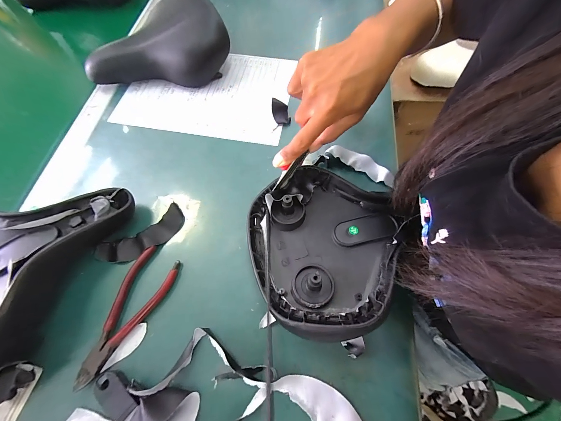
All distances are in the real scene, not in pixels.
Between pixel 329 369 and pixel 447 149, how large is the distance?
0.797 ft

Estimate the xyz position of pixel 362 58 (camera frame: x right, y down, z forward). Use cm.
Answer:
(7.2, -13.4, 21.2)

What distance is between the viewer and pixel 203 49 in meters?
0.420

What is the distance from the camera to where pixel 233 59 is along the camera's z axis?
473mm

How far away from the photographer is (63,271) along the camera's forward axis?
12.15 inches

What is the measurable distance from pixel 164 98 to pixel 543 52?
0.482m

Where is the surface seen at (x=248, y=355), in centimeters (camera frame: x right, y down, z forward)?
(-3.5, 15.8, 26.2)

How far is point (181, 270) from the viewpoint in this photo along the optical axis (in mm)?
305

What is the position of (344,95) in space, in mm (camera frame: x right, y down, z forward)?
(57, -103, 216)

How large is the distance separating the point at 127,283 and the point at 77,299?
8.1cm

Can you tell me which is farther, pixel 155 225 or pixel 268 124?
pixel 268 124

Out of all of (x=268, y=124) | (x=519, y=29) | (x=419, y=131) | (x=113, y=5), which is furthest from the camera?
(x=419, y=131)

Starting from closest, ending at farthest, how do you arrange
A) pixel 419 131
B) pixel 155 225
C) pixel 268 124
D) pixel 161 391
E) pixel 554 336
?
pixel 554 336 → pixel 161 391 → pixel 155 225 → pixel 268 124 → pixel 419 131

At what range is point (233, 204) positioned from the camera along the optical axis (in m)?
0.343

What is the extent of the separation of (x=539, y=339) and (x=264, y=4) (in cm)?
78.5

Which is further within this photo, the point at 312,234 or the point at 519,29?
the point at 312,234

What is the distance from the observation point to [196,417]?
0.242m

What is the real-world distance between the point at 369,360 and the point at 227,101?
44.3 cm

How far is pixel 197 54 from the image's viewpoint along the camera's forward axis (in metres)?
0.422

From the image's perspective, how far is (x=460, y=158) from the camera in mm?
173

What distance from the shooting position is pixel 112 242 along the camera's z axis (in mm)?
322

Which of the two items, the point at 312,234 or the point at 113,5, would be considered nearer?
the point at 312,234

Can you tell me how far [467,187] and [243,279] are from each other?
0.802 ft
